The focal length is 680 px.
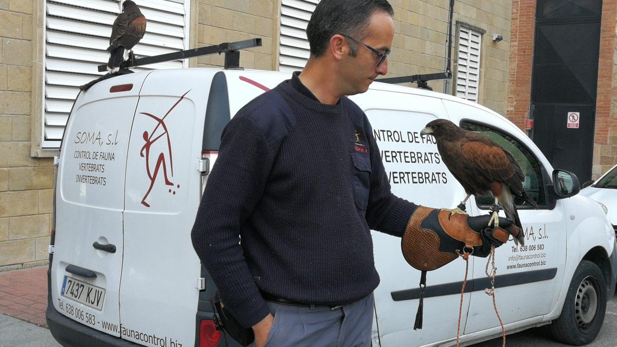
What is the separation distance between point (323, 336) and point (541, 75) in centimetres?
2146

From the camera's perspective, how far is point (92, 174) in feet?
12.3

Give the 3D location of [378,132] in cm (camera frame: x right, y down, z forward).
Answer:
(40, -23, 393)

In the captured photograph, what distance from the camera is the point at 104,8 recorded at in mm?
8695

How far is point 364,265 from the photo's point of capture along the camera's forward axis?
236 centimetres

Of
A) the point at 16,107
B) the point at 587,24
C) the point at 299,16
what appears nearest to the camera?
the point at 16,107

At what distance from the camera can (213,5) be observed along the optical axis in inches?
400

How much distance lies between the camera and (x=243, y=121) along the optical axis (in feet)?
7.01

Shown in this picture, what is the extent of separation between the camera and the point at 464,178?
3.21 metres

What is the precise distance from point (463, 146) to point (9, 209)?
6095 mm

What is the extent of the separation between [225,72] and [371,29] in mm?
1202

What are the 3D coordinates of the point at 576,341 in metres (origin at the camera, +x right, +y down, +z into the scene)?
(2.23, 1.40, 5.69)

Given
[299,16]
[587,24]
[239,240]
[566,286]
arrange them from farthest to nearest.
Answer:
[587,24], [299,16], [566,286], [239,240]

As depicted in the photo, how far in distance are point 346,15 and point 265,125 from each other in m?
0.47

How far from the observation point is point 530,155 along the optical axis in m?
5.16

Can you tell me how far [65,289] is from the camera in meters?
3.88

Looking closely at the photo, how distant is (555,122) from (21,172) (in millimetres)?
17955

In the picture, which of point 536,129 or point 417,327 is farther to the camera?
point 536,129

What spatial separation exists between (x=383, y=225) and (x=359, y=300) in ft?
1.39

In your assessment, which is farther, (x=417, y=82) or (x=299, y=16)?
(x=299, y=16)

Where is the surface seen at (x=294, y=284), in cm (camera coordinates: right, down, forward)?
(-4, 36, 221)

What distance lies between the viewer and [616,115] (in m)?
20.3

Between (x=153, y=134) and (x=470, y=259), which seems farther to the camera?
(x=470, y=259)
